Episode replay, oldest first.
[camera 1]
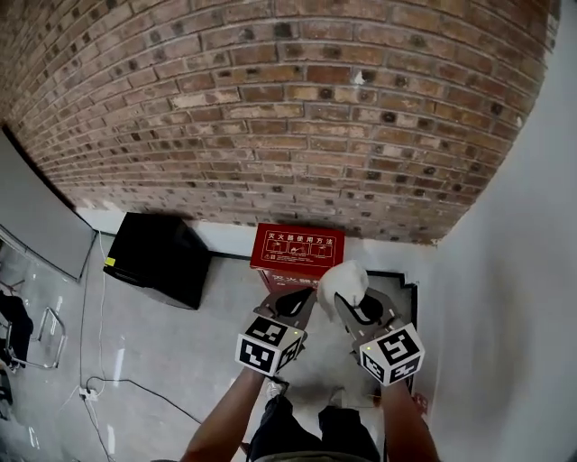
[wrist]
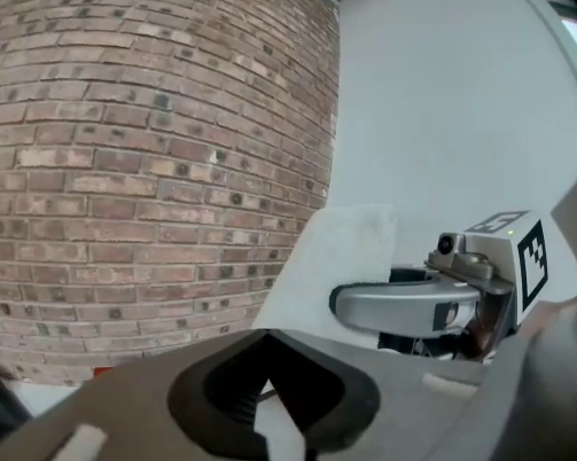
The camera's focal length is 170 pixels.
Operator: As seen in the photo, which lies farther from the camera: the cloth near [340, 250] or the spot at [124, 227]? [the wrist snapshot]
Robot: the spot at [124, 227]
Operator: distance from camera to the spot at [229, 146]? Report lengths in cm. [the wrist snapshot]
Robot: 48.1 cm
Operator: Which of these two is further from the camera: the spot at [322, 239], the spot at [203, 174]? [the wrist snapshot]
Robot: the spot at [203, 174]
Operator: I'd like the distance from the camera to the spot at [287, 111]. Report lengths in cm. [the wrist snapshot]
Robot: 59.3 cm
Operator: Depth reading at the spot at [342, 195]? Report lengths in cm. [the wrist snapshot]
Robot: 76.9 cm
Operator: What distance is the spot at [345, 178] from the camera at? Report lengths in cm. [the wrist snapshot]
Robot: 75.8 cm
